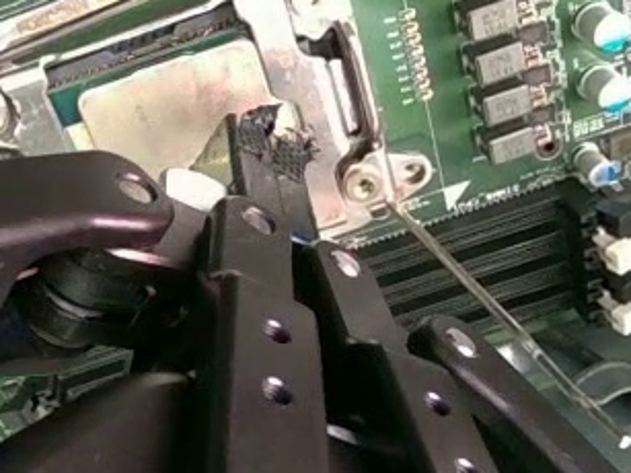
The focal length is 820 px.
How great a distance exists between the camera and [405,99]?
0.183m

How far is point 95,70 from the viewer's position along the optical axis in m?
0.159

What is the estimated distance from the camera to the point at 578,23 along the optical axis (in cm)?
18.0

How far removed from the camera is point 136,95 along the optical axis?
16.0 cm

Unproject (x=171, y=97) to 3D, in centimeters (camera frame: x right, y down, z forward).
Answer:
(-2.9, -2.8, 16.1)

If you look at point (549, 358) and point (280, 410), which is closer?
point (280, 410)

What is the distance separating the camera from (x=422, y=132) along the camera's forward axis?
18.9 centimetres

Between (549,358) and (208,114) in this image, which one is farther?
(549,358)

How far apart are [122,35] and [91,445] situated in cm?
10.2

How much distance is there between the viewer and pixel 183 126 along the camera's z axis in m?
0.166

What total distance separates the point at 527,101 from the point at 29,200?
4.70 inches

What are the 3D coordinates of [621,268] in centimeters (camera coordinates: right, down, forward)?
(6.8, 0.7, 19.7)

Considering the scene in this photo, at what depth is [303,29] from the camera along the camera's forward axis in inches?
6.53

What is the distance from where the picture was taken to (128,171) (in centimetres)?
11.7

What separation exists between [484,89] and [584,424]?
0.294 ft

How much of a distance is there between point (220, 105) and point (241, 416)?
96mm

